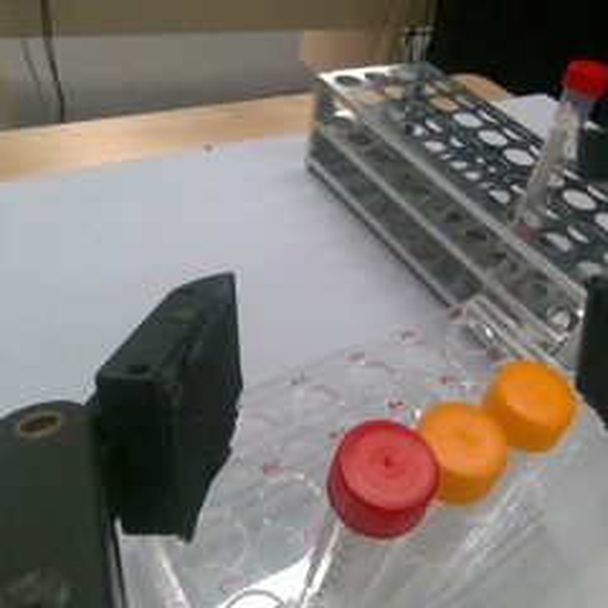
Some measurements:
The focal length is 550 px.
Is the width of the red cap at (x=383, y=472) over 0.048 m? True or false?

false

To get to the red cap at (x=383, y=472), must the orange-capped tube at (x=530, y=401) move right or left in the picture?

left

